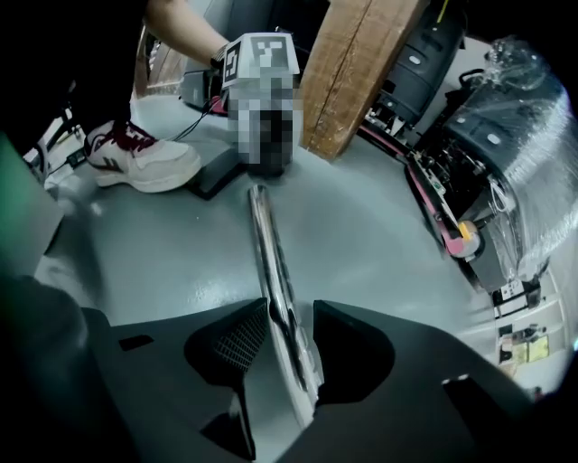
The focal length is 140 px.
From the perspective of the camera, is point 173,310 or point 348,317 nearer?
point 348,317

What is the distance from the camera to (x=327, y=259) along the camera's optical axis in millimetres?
190

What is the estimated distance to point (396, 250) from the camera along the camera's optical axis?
0.798 feet

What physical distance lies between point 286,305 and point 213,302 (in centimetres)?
8.1

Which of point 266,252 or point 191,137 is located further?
point 191,137

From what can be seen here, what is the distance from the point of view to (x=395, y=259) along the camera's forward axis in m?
0.229

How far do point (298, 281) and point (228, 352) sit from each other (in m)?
0.120

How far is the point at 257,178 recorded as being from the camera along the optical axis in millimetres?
236

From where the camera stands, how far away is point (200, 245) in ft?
0.506

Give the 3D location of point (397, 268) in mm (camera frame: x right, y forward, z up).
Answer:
(209, 220, -68)

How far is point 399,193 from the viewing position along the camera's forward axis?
1.282ft

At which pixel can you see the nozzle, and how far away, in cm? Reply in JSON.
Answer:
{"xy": [263, 210], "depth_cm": 19.1}

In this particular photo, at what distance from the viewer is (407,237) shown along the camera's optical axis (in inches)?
11.00

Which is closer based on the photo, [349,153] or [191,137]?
[191,137]

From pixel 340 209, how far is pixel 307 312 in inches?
7.50

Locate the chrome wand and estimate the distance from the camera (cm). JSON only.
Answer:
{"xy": [265, 244], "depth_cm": 17.1}

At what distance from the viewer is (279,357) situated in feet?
0.365

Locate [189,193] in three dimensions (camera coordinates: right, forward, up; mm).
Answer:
(-163, 186, 64)

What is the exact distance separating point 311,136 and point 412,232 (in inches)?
14.66
